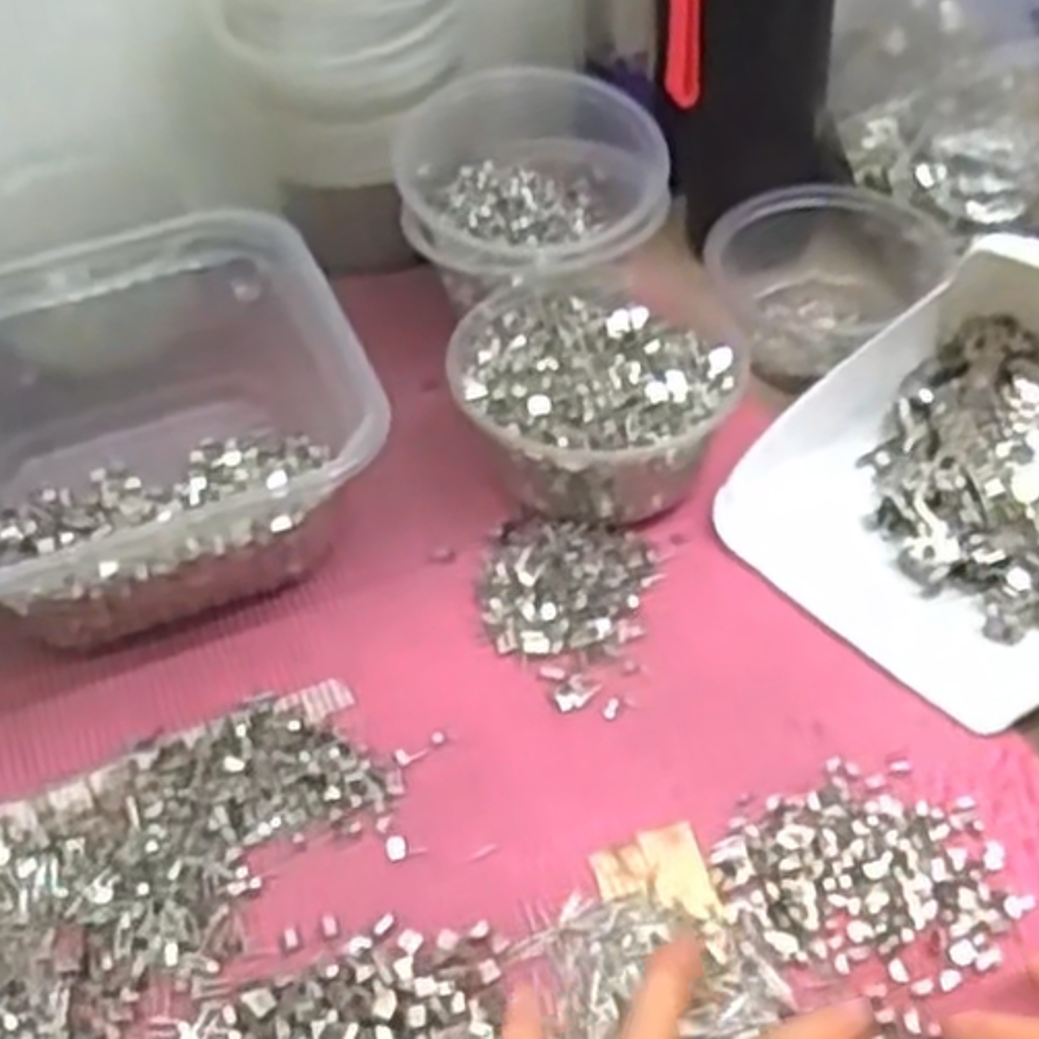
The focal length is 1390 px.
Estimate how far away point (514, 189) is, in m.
0.580
